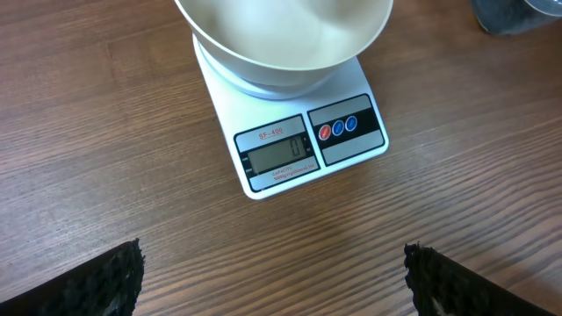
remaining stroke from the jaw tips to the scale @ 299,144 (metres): 0.173
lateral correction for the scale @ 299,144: right
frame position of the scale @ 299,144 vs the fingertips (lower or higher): higher
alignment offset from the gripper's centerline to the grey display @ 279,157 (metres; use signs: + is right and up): [-0.002, -0.041]
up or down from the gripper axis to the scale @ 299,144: down
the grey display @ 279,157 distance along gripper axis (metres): 0.164
